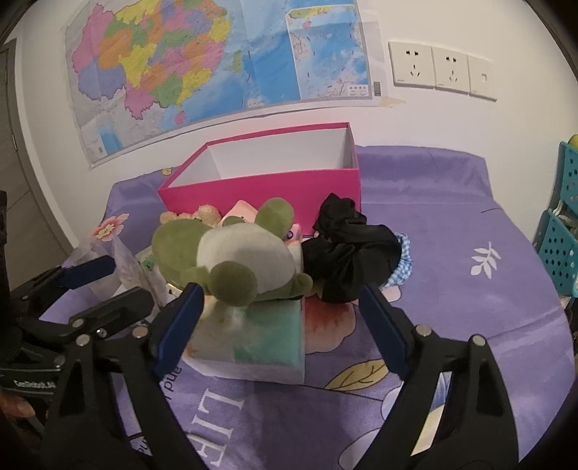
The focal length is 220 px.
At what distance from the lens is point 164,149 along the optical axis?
0.489m

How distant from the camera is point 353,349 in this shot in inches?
6.32

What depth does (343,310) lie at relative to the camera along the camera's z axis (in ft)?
0.636

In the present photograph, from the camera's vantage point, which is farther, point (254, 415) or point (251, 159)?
point (251, 159)

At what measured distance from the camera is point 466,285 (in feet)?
0.572

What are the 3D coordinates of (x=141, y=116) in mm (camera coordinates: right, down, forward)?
(-355, -283, 439)

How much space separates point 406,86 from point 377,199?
0.734ft

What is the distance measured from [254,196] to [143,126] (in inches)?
17.16

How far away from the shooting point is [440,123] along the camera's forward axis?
31.2cm

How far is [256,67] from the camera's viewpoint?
0.336 m

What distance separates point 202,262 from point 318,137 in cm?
31.1

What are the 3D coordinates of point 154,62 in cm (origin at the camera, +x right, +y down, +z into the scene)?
(-29.1, -37.9, 34.4)

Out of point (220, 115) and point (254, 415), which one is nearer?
point (254, 415)

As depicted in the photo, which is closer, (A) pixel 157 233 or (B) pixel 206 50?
(A) pixel 157 233

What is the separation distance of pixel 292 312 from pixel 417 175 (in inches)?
14.24

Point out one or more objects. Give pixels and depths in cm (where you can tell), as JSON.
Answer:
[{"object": "plush", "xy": [231, 257]}, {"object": "blue checked scrunchie", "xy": [402, 260], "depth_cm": 20.2}]

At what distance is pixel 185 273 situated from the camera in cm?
14.3

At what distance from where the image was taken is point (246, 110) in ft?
1.301
